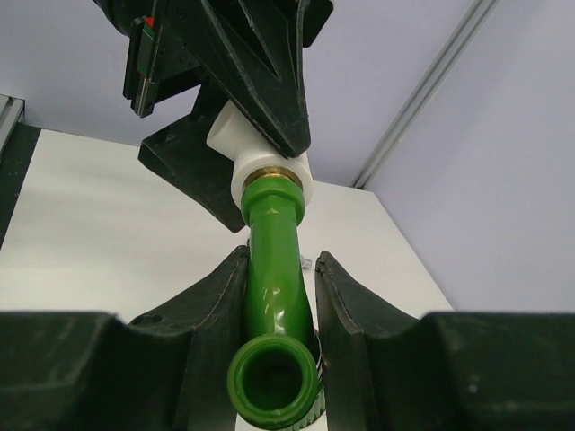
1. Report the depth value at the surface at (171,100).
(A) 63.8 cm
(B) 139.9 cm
A
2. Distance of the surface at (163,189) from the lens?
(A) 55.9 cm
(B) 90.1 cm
A
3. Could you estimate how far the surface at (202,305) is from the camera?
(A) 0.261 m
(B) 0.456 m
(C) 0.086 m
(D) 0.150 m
C
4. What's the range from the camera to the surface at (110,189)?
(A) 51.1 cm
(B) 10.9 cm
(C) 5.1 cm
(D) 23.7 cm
A
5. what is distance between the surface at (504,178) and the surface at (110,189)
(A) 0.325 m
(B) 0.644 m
B
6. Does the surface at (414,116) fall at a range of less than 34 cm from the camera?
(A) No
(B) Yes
A
